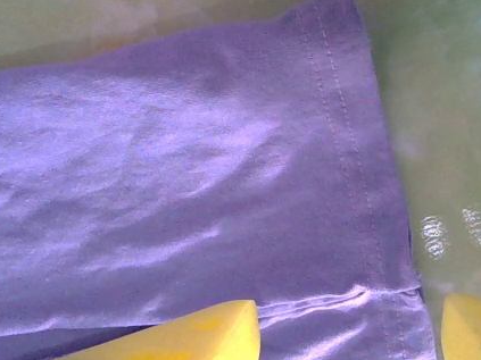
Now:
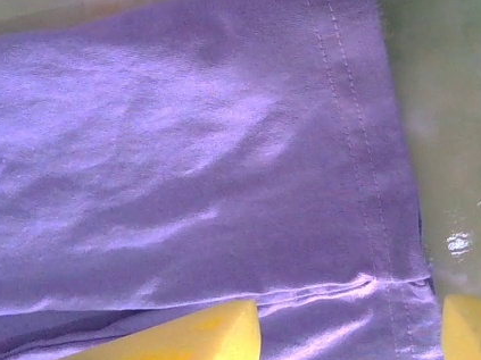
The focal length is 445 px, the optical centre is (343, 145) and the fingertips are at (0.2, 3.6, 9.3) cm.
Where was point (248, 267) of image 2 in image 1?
[249, 282]
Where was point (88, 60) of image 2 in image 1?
[97, 92]
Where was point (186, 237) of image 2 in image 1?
[190, 255]
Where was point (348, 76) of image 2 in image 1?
[342, 103]
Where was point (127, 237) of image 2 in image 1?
[133, 257]
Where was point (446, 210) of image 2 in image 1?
[433, 224]
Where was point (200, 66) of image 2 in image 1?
[204, 96]
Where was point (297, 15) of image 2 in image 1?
[295, 49]
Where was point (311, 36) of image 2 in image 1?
[307, 68]
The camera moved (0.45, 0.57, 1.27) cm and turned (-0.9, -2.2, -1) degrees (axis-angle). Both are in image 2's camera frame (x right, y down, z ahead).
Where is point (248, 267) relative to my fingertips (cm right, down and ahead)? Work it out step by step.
Same point in image 1: (249, 282)
Lens distortion: small
With the camera's turn undone = (249, 282) rotated by (0.9, 2.2, 1) degrees = (265, 272)
Parallax in x = 265 − 248 = 17 px
Pixels from centre = 265 − 343 = -78 px
Depth = (focal length × move right − pixels from centre × move ahead) / parallax = (445 × 0.45 − (-78) × 1.27) / 17 = (200.25 − (-99.06)) / 17 = 299.31 / 17 = 17.6 cm
Right of the camera = (x − centre x) × depth / focal length = (248 − 343) × 17.6 / 445 = -3.8 cm
Down from the camera = (y − centre y) × depth / focal length = (267 − 145) × 17.6 / 445 = 4.8 cm
Offset = (right, down, depth) − fingertips = (-3.8, 4.8, 17.6) − (0.2, 3.6, 9.3) = (-4.0, 1.2, 8.3) cm
If I closed now, would that point be between the fingertips? no
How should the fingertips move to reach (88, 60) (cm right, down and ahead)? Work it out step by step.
Same point in image 1: (97, 92)
Lens distortion: small
With the camera's turn undone = (97, 92) rotated by (0.9, 2.2, 1) degrees = (119, 82)
Parallax in x = 119 − 88 = 31 px
Pixels from centre = 119 − 343 = -224 px
Depth = (focal length × move right − pixels from centre × move ahead) / parallax = (445 × 0.45 − (-224) × 1.27) / 31 = (200.25 − (-284.48)) / 31 = 484.73 / 31 = 15.6 cm
Right of the camera ≈ -9.1 cm
Down from the camera ≈ -3.0 cm
Offset = (right, down, depth) − fingertips = (-9.1, -3.0, 15.6) − (0.2, 3.6, 9.3) = (-9.3, -6.6, 6.3) cm
If I closed now, would that point be between the fingertips? no
